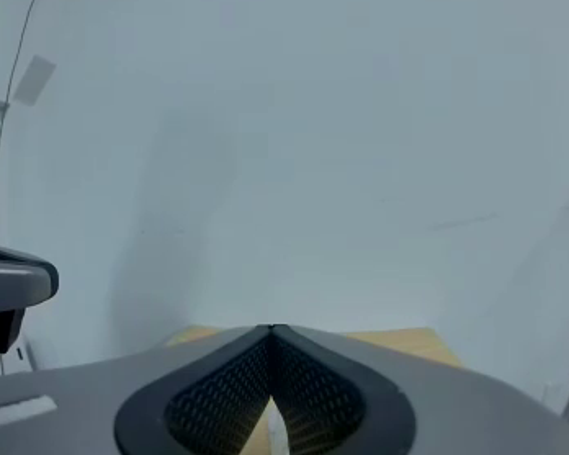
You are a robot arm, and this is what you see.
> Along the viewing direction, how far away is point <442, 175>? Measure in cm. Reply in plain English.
Roughly 50.2 centimetres from the viewpoint.
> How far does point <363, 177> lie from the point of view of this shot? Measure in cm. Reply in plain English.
Roughly 52.7 centimetres.
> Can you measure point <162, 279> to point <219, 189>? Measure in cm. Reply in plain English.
The distance is about 29.4 centimetres.
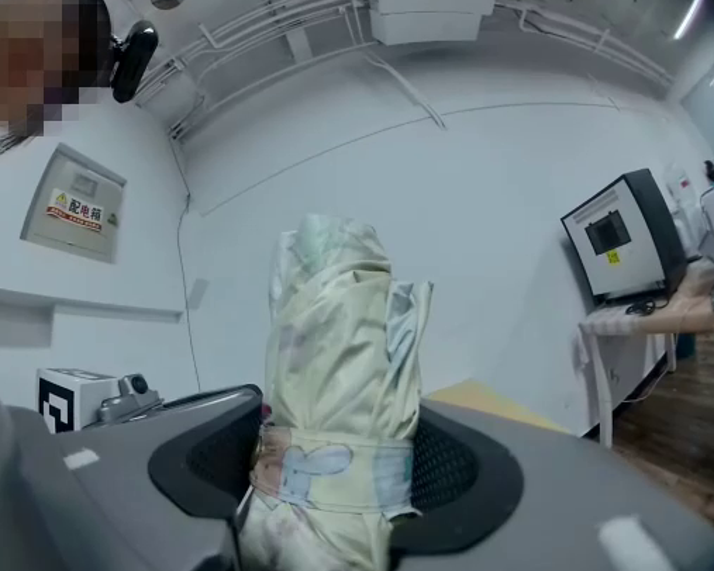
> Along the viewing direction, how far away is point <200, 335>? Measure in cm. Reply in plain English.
Roughly 104.6 centimetres from the viewpoint.
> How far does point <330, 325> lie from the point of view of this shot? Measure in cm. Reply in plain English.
Roughly 7.8 centimetres.
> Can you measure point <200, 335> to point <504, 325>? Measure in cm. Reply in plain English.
The distance is about 162.7 centimetres.
